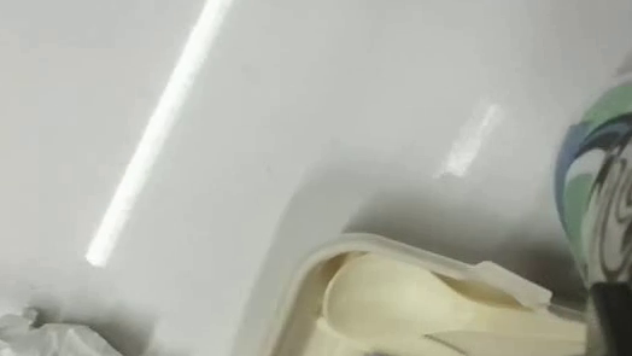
camera range to the spot at (60,250) (m) ... 0.315
depth reading for the spot at (489,128) (m) ... 0.307
nearer to lens (the spot at (378,139) / the spot at (627,141)) ... spot at (627,141)
depth at the spot at (504,73) (m) ... 0.298
camera depth of the spot at (497,289) (m) ... 0.308
range the spot at (497,289) to the spot at (627,141) (m) ... 0.107
the spot at (468,28) depth value (m) ... 0.290
